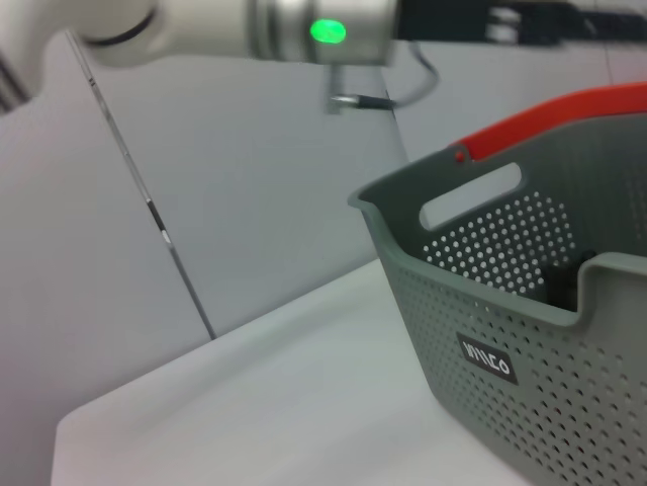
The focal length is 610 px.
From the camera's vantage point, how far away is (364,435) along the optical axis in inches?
21.17

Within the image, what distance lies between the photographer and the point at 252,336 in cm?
83.3

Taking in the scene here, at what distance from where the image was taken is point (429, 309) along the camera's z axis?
434mm

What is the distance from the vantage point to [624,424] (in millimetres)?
287

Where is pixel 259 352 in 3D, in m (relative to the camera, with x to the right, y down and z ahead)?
(-0.089, 0.136, 0.775)

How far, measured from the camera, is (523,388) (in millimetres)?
355

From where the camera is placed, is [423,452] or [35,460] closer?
[423,452]

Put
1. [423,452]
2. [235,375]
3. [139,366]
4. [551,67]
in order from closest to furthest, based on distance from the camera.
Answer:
[423,452]
[551,67]
[235,375]
[139,366]

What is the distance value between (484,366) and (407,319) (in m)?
0.111

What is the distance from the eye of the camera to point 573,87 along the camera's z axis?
0.586m

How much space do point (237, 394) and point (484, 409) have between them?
0.351 m

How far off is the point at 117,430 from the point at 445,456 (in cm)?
42.4

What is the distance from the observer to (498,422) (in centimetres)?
41.0

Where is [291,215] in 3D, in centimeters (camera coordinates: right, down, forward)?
(-5.6, -4.4, 90.1)

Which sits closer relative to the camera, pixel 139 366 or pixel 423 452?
pixel 423 452

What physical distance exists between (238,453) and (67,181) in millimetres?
433

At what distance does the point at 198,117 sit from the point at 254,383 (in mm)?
366

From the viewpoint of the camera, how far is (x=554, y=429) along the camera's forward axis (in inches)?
13.56

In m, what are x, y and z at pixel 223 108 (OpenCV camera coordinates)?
(-0.145, -0.186, 0.839)

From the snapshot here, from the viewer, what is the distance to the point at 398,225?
535 millimetres

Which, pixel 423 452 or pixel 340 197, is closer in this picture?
pixel 423 452

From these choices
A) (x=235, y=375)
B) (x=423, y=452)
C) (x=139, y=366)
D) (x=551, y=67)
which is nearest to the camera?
(x=423, y=452)

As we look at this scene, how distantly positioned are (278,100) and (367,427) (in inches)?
19.41
